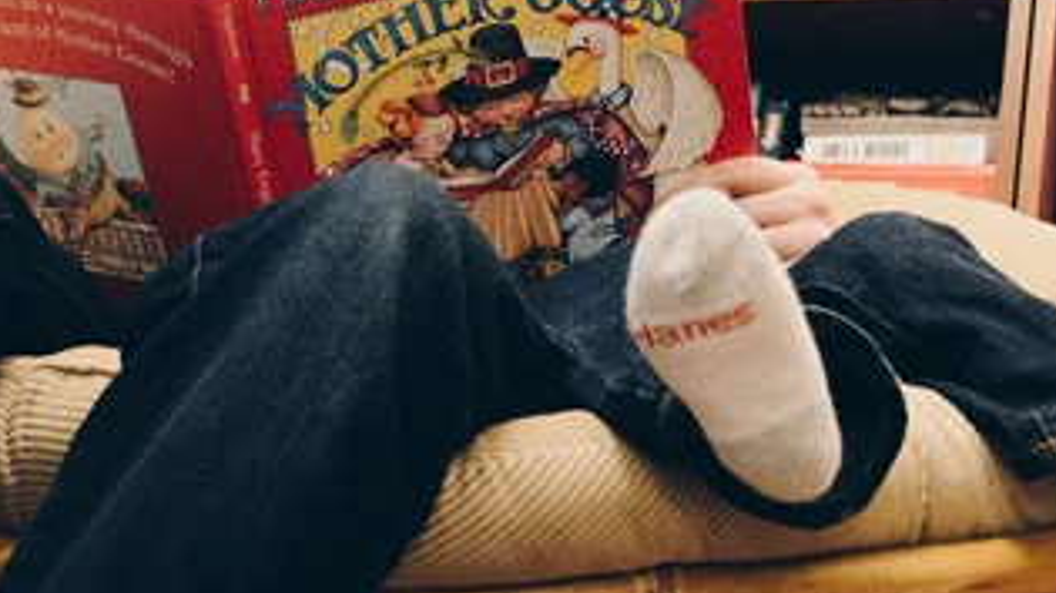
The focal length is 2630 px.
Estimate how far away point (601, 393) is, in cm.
186.2
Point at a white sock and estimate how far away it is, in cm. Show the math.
Pixel: (735, 346)
Endpoints: (665, 206), (809, 497)
Size in pixels = sqrt((809 - 665)^2 + (497 - 206)^2) = 325 px
Physical size: about 21.4 cm
Distance = focal length * physical size / size in pixels = 2630 * 21.4 / 325 = 173.2 cm
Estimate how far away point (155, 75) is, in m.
2.256
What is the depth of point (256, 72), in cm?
222.4
